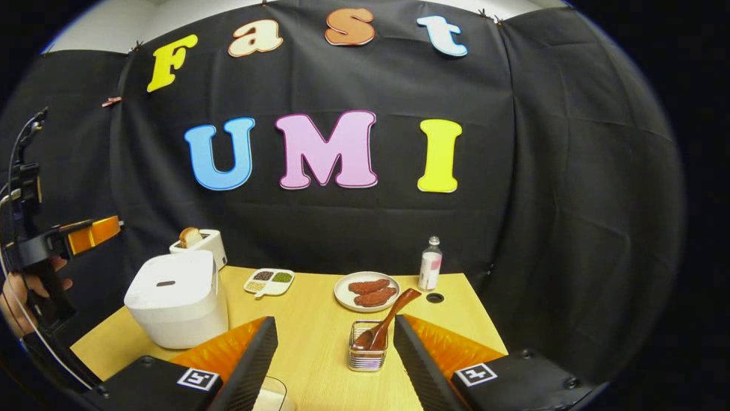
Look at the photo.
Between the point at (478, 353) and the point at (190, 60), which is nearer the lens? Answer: The point at (478, 353)
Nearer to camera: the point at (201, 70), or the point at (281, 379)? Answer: The point at (281, 379)
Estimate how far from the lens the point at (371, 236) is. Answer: 925 mm
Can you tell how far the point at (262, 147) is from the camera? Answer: 817 mm
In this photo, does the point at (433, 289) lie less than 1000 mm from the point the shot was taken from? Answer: Yes
